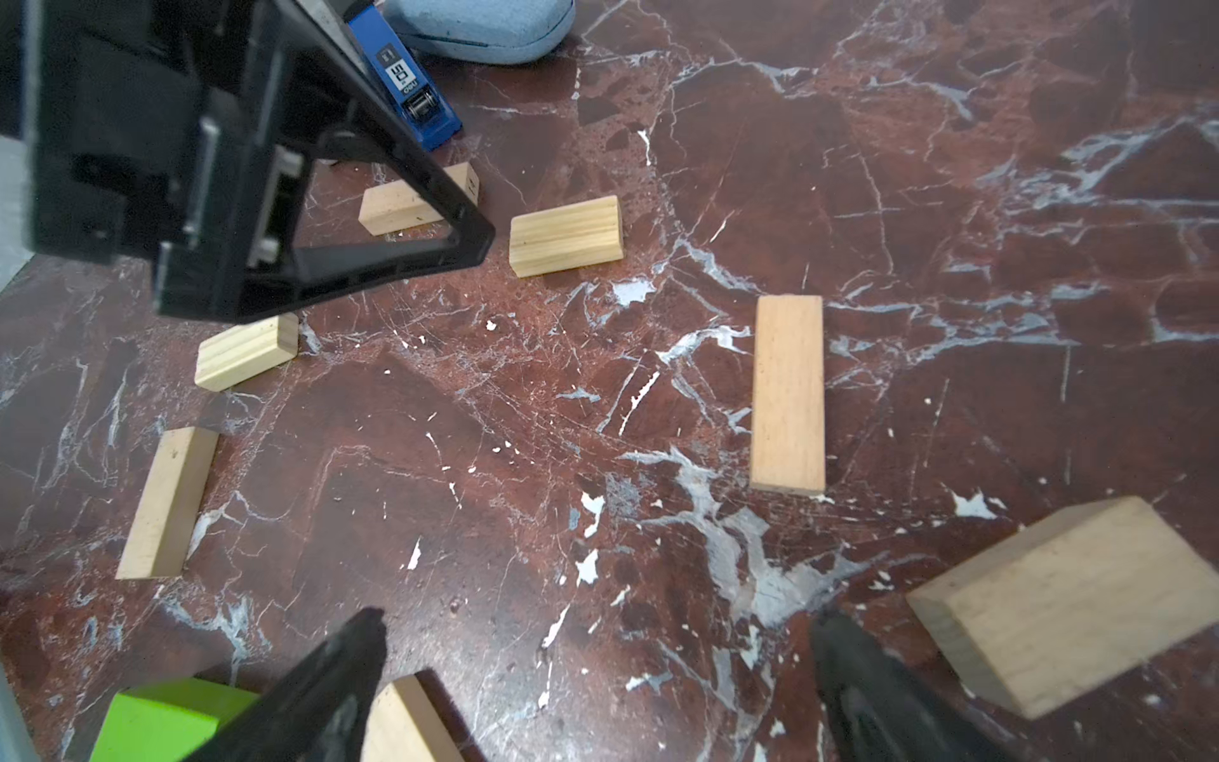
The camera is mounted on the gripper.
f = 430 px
Q1. After rotating the photo 90 degrees clockwise, is the wood block at [789, 363] lower or higher than the lime-green block at [162, 721]?
A1. lower

Q2. If a plate must go to the left of both the lime-green block at [162, 721] and the wood block at [789, 363] in the image, which one must it go beside, the lime-green block at [162, 721] or the wood block at [789, 363]?
A2. the lime-green block

